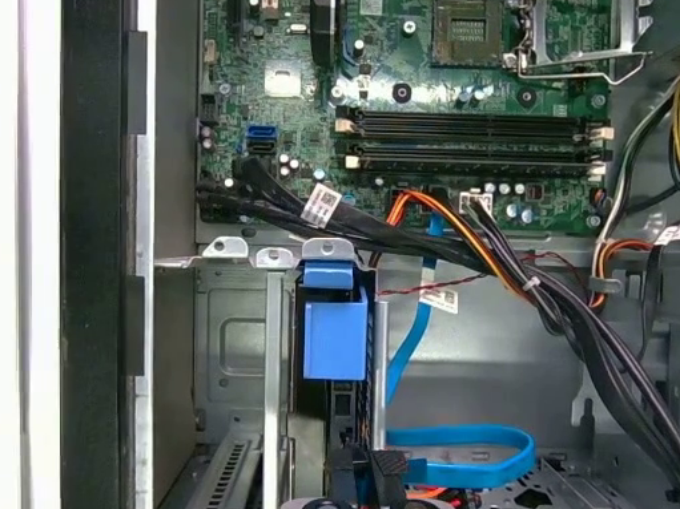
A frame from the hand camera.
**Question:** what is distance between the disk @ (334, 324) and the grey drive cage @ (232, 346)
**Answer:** 16.7 centimeters

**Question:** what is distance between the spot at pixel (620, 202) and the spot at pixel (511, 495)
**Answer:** 18.4 centimeters

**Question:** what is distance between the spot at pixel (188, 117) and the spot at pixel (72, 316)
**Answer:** 16.3 centimeters

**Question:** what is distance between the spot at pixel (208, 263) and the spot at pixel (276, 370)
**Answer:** 4.4 centimeters

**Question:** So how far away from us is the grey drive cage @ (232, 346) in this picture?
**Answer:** 32.8 centimeters

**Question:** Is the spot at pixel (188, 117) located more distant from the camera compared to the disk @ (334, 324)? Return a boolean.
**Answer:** true

